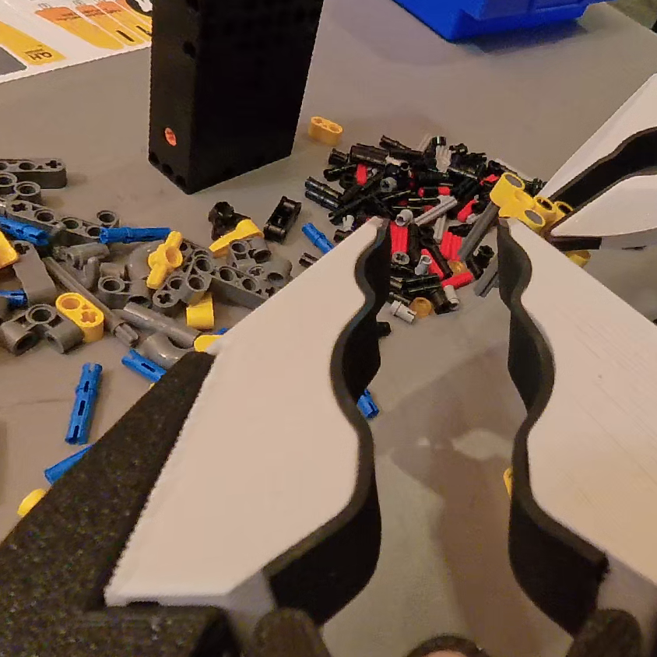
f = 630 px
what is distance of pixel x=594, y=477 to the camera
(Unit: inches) 2.8
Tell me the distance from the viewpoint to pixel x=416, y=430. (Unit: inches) 8.3
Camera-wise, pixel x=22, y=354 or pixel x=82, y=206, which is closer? pixel x=22, y=354
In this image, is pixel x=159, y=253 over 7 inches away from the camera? Yes.
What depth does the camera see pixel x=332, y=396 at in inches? 3.5
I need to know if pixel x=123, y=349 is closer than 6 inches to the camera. No.
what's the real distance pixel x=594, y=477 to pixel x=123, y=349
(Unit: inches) 6.6
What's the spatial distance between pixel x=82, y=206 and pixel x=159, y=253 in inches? 1.8
